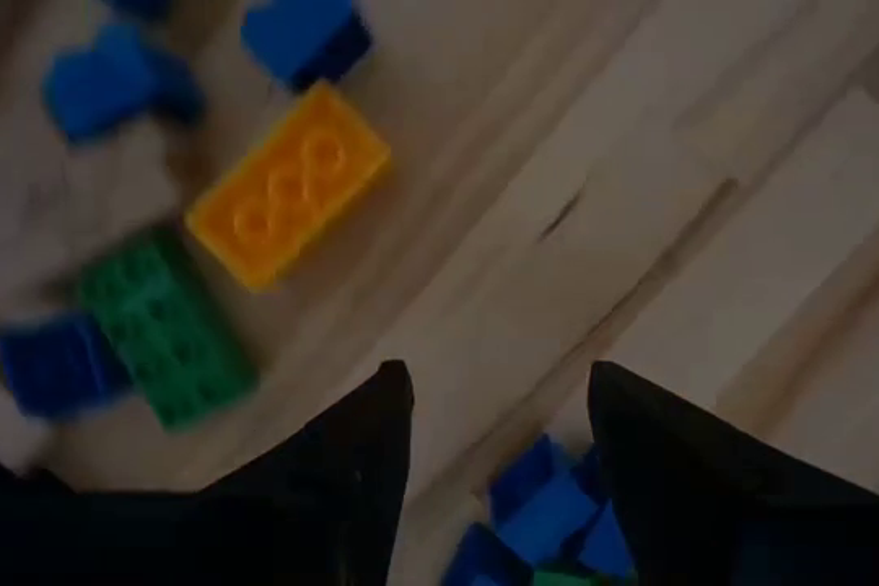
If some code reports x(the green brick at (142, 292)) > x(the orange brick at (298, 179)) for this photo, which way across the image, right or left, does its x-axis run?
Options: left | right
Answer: left
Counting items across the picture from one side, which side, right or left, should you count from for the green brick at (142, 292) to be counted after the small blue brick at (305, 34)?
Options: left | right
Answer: right
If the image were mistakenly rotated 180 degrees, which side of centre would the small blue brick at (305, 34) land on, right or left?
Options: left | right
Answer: right
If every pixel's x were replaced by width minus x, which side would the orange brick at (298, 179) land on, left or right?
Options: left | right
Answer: right
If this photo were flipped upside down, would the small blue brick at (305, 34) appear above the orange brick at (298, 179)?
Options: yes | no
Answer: no
